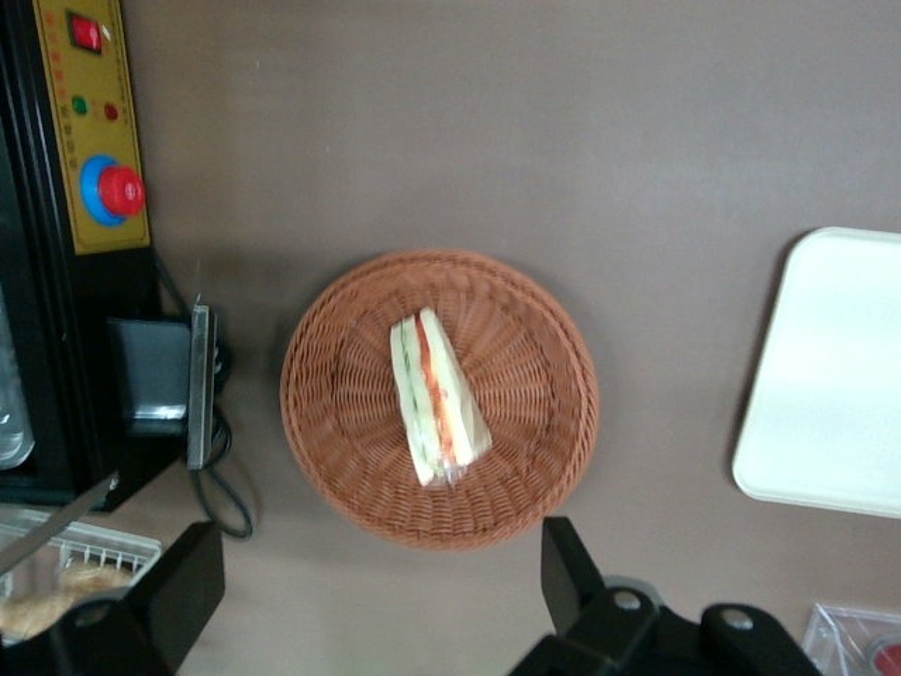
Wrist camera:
Q1. How would the fingertips need to move, in metres along the camera axes x right, y up, z backward, to reach the red button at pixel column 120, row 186? Give x, y, z.
A1. (-0.263, 0.184, -0.284)

